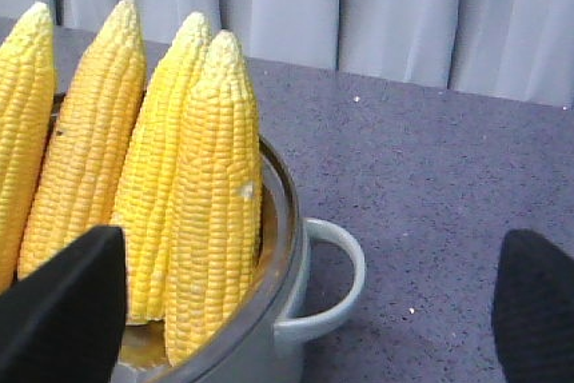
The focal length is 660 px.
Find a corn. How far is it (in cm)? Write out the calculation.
Location: (84, 158)
Opposite edges: (53, 132), (125, 151)
Apparent size = sqrt((125 - 53)^2 + (151 - 132)^2) = 74 px
Actual size: about 4.3 cm
Depth = focal length * actual size / apparent size = 660 * 4.3 / 74 = 38.4 cm
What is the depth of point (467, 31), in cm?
69.4
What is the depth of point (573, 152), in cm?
63.7
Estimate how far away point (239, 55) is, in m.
0.359
